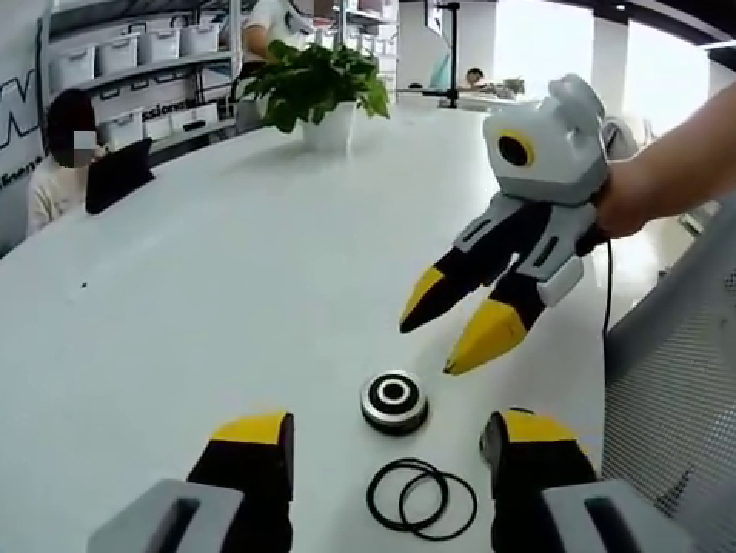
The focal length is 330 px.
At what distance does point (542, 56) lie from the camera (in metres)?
3.455

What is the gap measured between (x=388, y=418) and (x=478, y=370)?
85mm

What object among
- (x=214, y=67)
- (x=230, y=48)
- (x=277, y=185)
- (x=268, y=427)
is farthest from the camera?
(x=214, y=67)

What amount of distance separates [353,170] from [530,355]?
0.517 meters

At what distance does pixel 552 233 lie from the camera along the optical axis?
0.173 meters

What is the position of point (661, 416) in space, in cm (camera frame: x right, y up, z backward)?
(20.4, -10.5, -14.5)

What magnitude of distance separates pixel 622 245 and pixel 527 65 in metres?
4.832

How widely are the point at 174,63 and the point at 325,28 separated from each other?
1.969 meters

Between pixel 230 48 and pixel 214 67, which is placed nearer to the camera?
pixel 230 48

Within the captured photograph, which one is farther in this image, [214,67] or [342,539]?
[214,67]

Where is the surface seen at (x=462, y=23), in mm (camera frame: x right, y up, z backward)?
(1366, 4012, -3857)

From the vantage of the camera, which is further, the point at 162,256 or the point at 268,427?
the point at 162,256

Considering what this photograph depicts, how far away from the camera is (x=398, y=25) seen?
363.2 centimetres

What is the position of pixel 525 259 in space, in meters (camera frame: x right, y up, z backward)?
(0.093, 0.010, -0.176)

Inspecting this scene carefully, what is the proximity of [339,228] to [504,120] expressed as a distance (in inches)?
11.02

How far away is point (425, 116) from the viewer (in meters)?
1.314

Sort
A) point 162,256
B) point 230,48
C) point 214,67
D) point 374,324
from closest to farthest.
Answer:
point 374,324, point 162,256, point 230,48, point 214,67

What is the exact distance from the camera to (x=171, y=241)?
42.8 cm

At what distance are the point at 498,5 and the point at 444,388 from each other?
18.546 ft

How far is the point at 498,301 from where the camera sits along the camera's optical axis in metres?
0.170

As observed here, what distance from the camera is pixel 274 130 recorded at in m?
1.163

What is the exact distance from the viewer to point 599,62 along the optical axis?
3045 mm

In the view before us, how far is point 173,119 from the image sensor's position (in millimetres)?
1917
